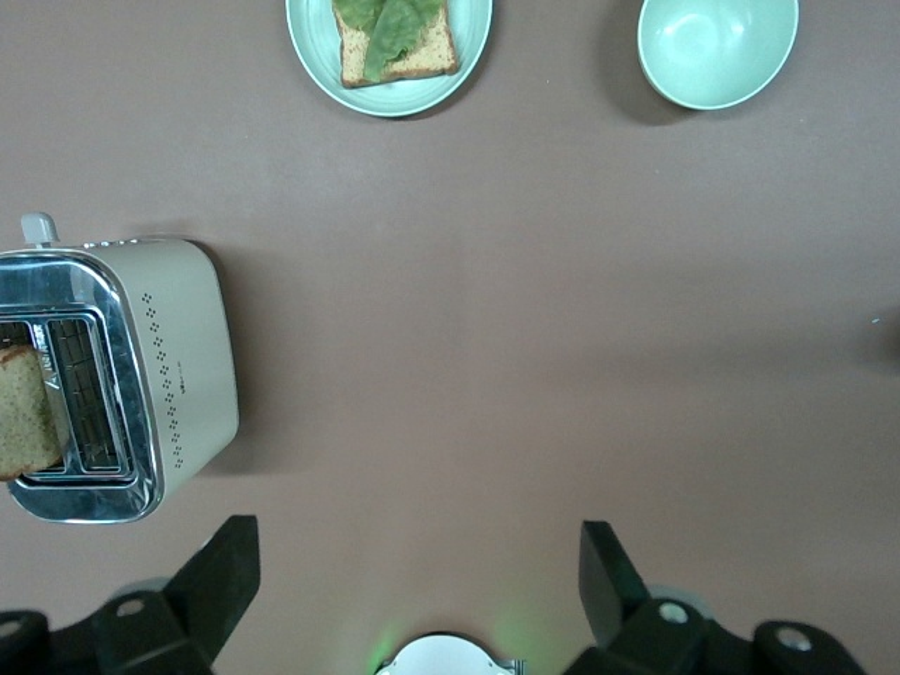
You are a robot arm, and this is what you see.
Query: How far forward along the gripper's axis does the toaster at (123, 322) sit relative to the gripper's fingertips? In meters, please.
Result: About 0.292 meters
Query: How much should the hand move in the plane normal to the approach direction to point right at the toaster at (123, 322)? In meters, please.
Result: Left 0.266 meters; up 0.054 meters
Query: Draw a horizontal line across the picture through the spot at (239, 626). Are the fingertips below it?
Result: No
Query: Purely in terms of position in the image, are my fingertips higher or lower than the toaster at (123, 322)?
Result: Lower
